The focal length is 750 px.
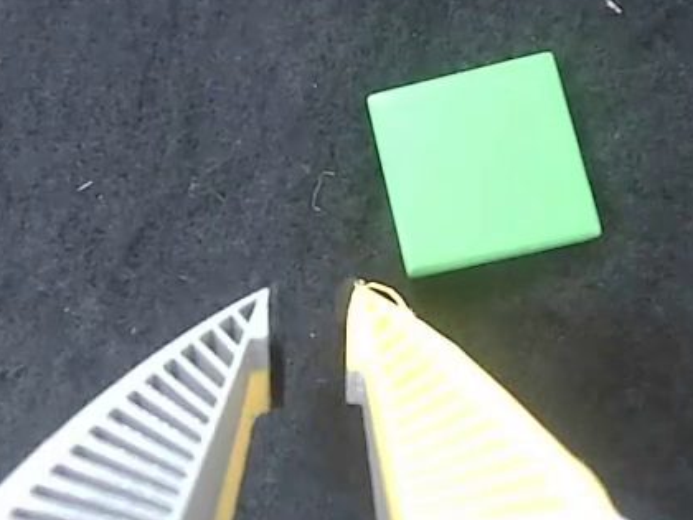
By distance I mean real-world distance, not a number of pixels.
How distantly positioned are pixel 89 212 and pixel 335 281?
5.3 centimetres

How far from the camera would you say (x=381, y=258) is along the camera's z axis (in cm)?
14.5

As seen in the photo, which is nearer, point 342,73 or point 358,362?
point 358,362

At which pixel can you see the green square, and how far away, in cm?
(485,162), 13.6 cm

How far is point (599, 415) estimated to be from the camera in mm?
138

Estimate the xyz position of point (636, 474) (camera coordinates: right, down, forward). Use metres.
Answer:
(0.050, 0.037, 0.137)

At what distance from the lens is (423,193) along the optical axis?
136 mm

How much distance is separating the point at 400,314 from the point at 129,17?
0.09m

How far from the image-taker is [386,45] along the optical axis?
0.15 m

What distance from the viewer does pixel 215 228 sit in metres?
0.15

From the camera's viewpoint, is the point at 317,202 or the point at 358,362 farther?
the point at 317,202

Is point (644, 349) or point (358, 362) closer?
point (358, 362)

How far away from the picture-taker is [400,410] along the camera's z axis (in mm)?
104

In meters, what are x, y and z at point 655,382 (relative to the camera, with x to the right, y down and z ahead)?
(0.055, 0.021, 0.138)

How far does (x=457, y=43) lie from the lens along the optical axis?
0.15 metres

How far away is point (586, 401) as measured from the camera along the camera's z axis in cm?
13.9

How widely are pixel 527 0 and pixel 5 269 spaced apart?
0.388ft

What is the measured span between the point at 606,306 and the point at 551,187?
0.080 feet

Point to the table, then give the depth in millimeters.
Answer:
(53, 42), 156 millimeters
